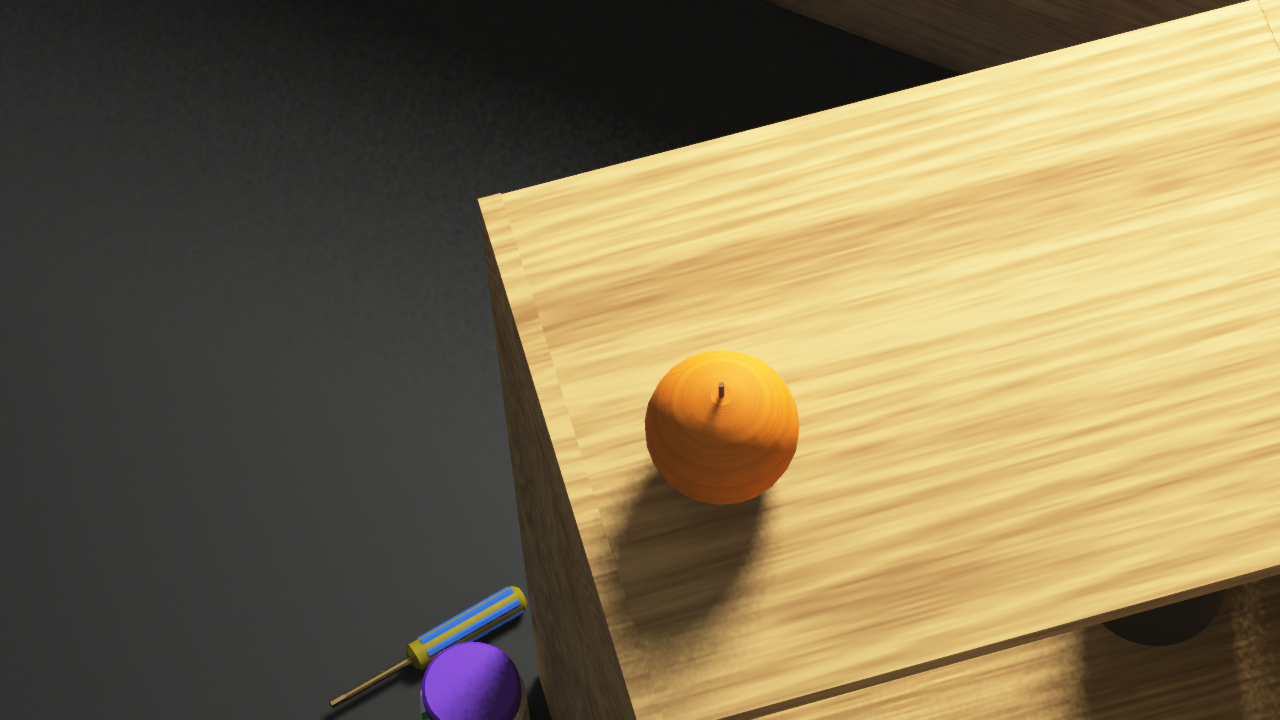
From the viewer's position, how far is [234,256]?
7.887 ft

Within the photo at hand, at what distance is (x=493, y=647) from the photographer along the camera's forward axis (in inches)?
85.65

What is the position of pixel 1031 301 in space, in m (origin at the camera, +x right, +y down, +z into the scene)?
(0.178, -0.027, 1.726)

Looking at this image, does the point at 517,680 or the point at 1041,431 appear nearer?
the point at 1041,431

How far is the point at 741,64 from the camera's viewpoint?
8.069 feet

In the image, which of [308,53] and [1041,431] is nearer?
[1041,431]

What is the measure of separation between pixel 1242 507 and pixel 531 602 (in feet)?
1.910

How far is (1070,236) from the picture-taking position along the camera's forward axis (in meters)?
1.741

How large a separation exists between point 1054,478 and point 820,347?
12.2 cm

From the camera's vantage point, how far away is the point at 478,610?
7.441 feet

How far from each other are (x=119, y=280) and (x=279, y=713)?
1.037 ft

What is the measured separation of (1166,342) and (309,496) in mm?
759

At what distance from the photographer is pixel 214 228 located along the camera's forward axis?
2414 mm

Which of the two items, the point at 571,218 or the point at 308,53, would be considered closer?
the point at 571,218

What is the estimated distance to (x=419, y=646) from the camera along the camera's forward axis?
225.9 centimetres

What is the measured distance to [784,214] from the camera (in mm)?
1750

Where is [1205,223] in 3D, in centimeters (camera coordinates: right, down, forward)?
(26.0, -6.3, 174.2)

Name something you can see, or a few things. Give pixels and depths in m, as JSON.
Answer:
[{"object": "screwdriver", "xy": [451, 635], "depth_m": 2.262}]
